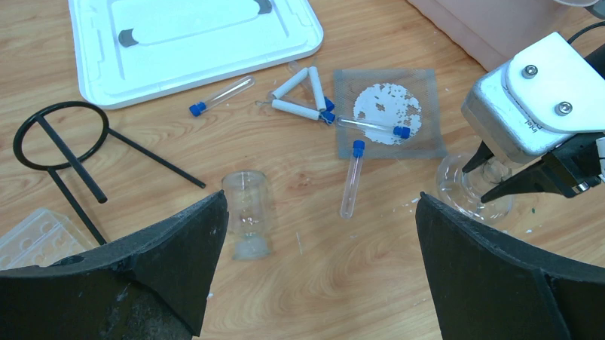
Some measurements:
Laterally, the blue cap near column 198, row 108 lies away from the gripper tips by 145 millimetres left.
Relative to the jaws, the side-to-side position of the tiny blue-capped tube near column 346, row 209 is 24 millimetres right.
The distance from the camera to the tiny blue-capped tube near column 346, row 209 is 342 millimetres.
The forward offset of the blue cap near column 198, row 108 from the gripper's fingertips along the gripper's pointing direction is 201 millimetres.
